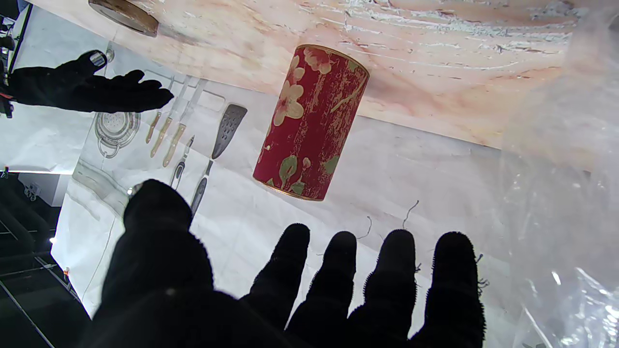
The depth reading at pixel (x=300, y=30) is 272 millimetres.
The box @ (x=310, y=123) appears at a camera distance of 301 millimetres.
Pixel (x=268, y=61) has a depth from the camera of 418 millimetres.
